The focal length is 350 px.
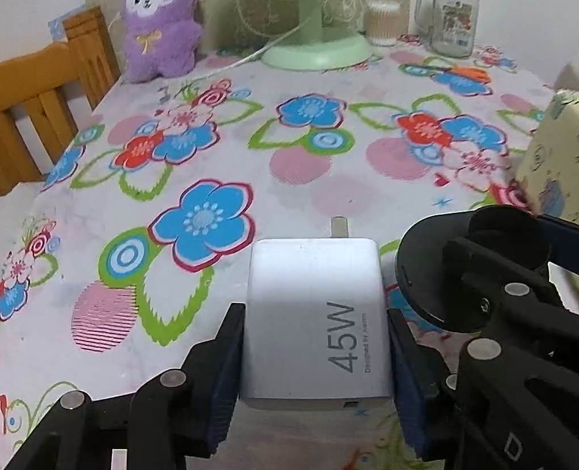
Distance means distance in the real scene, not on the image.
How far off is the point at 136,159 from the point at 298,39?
30.8cm

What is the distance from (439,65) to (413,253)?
438mm

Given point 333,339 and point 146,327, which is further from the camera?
point 146,327

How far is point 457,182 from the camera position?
0.874 feet

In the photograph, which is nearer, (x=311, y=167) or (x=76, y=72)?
(x=311, y=167)

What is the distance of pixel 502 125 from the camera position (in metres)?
0.322

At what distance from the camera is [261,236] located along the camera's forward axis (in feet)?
0.811

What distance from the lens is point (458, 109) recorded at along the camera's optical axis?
34.8 cm

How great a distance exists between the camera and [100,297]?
0.734 feet

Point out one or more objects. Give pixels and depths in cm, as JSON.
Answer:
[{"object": "white charger", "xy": [318, 321], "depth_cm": 10.3}, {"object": "tabletop", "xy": [309, 189], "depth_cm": 27.4}]

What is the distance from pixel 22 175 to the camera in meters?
0.658

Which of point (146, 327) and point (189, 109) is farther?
point (189, 109)

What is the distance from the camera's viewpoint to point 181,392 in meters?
0.072

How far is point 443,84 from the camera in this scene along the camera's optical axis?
15.57 inches

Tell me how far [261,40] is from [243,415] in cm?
59.3

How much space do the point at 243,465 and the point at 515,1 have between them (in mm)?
852

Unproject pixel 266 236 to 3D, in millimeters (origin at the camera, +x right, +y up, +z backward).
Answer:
(-16, -1, -247)

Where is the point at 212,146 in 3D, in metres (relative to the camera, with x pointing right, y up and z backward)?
(-0.077, 0.087, -0.333)
